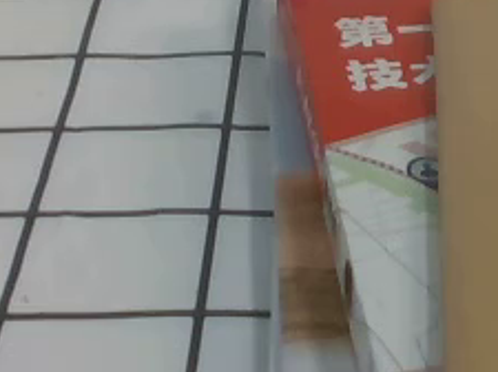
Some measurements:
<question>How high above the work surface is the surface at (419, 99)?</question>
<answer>0.028 m</answer>
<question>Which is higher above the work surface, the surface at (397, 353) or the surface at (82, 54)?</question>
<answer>the surface at (397, 353)</answer>
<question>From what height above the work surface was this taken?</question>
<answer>0.221 m</answer>
